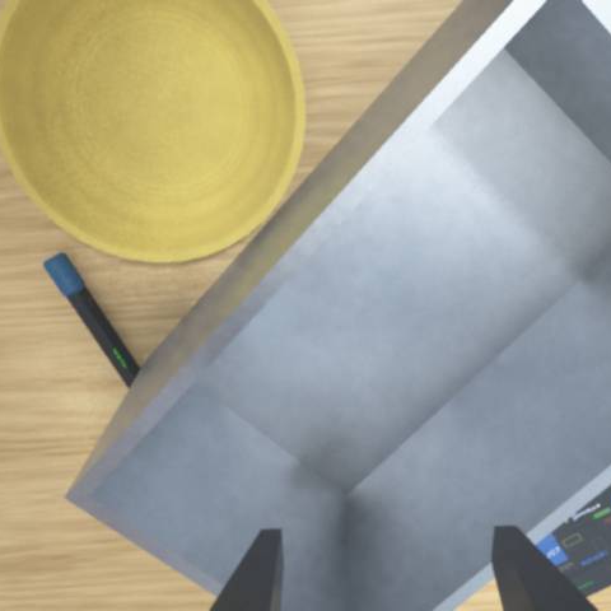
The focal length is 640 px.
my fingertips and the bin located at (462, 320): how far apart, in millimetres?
Looks like 132 mm.
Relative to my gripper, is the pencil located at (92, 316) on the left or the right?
Hmm, left.
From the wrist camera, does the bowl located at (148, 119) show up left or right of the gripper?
left
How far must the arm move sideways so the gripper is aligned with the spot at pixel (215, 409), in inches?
For the spot at pixel (215, 409): 2.2 in to the left.
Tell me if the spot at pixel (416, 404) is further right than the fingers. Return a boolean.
True
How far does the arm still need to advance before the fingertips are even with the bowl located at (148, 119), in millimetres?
Looks like 126 mm.
